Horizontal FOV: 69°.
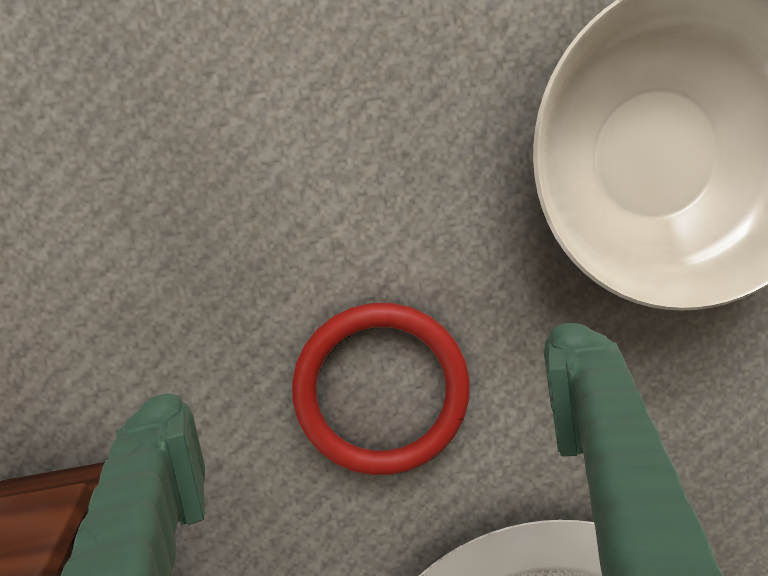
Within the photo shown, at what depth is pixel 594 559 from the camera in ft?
1.228

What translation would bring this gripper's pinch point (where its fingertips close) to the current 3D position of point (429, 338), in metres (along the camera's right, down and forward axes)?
(0.033, -0.016, 0.121)

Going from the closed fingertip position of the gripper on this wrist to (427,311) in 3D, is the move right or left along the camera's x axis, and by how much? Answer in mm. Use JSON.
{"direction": "right", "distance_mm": 33}

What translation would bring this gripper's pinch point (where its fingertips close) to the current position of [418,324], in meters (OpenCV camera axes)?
(0.026, -0.025, 0.119)

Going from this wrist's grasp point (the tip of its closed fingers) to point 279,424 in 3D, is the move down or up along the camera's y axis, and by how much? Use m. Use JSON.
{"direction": "down", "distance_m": 0.043}

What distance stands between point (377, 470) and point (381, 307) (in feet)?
0.352

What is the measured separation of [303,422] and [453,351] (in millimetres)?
106

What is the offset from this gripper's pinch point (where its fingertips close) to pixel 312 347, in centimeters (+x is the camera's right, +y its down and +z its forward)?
(-4.0, -1.1, 11.9)

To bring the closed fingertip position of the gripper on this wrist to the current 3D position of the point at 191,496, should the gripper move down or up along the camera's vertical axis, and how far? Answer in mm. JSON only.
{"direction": "down", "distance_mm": 23}

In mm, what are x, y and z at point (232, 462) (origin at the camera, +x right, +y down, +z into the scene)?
(-102, 117, 373)

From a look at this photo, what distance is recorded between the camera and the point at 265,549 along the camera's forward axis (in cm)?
38.3

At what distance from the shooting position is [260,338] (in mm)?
361

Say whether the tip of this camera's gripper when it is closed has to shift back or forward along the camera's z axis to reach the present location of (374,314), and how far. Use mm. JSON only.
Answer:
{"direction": "forward", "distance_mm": 117}

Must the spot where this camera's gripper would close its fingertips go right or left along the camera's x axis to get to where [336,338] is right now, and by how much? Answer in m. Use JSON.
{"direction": "left", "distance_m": 0.025}

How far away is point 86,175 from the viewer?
342 millimetres

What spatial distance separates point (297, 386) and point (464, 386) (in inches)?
4.18

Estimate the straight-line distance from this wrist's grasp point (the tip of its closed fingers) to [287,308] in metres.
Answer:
0.147

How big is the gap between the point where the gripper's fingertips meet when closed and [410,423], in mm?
153

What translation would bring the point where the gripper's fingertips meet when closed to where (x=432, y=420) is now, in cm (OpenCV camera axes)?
(3.7, 4.1, 14.5)

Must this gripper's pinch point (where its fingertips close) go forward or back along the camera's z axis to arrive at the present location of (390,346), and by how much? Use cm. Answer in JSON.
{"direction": "forward", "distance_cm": 13.6}
